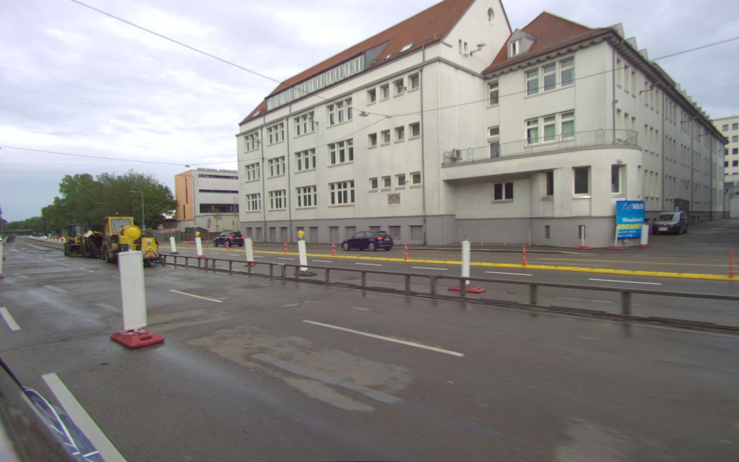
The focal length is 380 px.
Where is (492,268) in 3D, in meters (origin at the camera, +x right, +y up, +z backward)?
(4.56, -1.33, -13.54)

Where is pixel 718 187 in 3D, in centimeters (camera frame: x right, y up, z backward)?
(5477, 634, -5932)

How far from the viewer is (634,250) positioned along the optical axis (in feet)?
73.1

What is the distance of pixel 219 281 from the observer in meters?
14.1

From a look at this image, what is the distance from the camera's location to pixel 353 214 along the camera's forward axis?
116 ft

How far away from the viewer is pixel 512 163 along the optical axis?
2503 cm

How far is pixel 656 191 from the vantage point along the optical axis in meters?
35.2

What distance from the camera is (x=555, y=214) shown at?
23.6 metres

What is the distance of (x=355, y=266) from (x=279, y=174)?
34233mm

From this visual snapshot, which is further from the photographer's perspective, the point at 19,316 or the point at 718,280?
the point at 718,280

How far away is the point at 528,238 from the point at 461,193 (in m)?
5.92

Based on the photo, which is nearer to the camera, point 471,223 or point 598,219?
point 598,219

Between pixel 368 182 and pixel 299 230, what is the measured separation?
37.8ft

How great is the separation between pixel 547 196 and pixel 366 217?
1499 centimetres

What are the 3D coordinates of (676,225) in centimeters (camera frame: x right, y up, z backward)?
(2486, 32, -3047)

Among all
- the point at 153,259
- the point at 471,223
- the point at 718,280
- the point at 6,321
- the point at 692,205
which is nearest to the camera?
the point at 6,321

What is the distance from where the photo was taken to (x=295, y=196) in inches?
1658

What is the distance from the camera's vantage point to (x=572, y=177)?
2295 cm

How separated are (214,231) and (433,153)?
2266 inches

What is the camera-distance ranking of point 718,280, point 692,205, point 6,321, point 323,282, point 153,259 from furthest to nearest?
point 692,205, point 153,259, point 323,282, point 718,280, point 6,321

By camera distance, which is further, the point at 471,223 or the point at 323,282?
the point at 471,223

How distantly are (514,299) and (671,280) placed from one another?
478 centimetres

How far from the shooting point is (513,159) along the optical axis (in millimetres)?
25004
